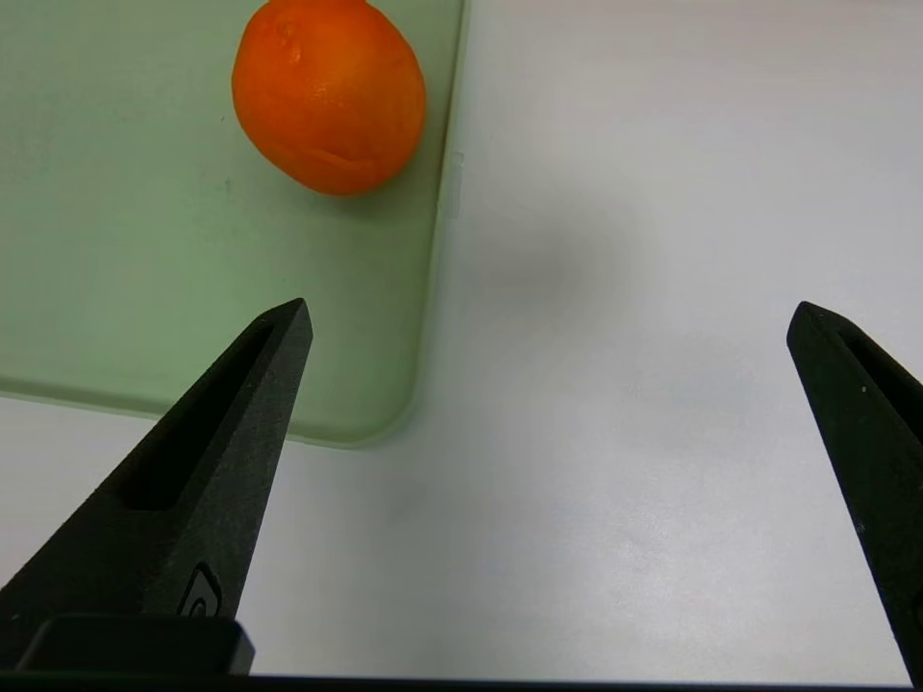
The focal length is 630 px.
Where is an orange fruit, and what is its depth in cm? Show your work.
Position in the image: (328, 80)
Edge pixels: (233, 97), (425, 97)
Apparent span = 425 - 233 = 192 px
Actual span: about 7.2 cm
Distance = focal length * actual span / apparent span = 630 * 7.2 / 192 = 23.6 cm
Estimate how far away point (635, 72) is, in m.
0.28
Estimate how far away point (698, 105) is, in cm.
28.1
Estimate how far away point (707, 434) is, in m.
0.28
